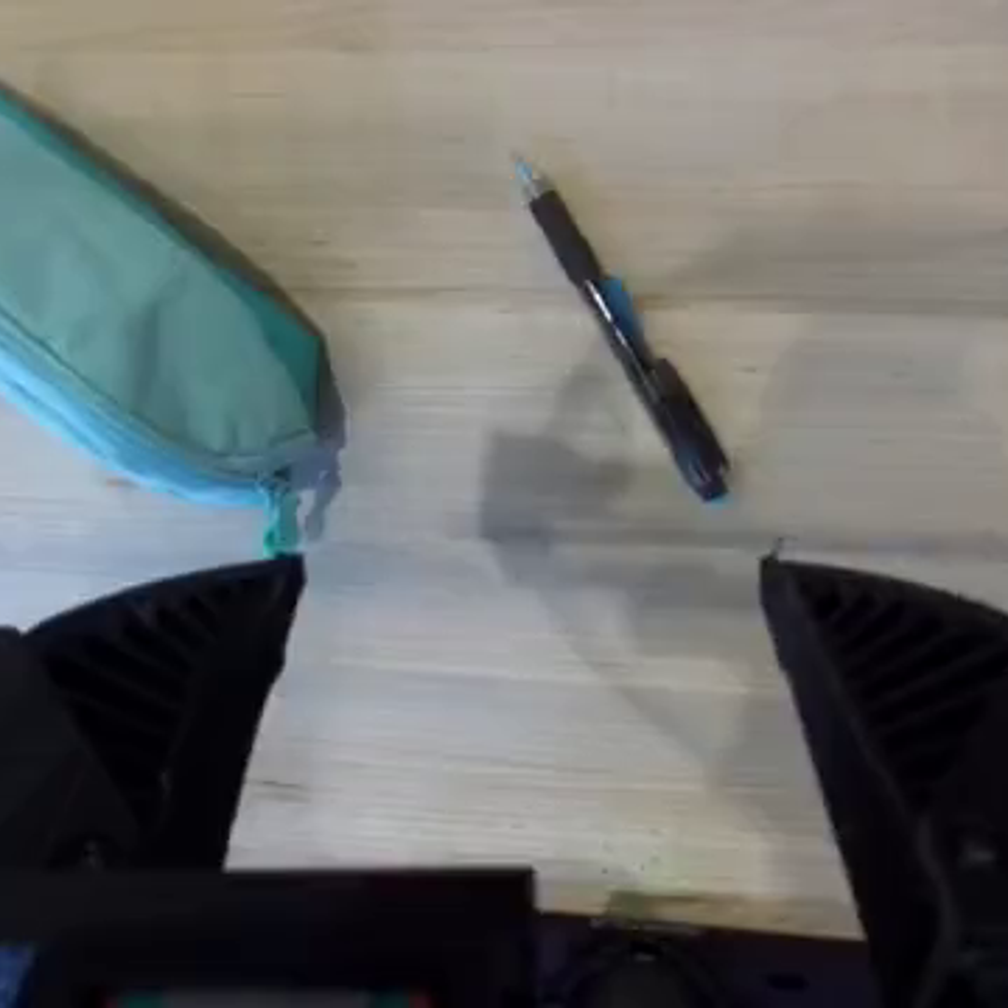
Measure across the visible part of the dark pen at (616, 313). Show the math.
True span ≈ 14.0 cm
Endpoints: (531, 165), (722, 495)
Apparent span = √((722 - 531)² + (495 - 165)²) = 381 px
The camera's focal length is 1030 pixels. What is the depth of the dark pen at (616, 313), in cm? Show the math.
Distance = focal length · true span / apparent span = 1030 · 14.0 / 381 = 37.8 cm
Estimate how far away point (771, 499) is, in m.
0.39
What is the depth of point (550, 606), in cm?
40.2
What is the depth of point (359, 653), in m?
0.41
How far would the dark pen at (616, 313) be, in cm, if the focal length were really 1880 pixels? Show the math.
Distance = focal length · true span / apparent span = 1880 · 14.0 / 381 = 69.1 cm
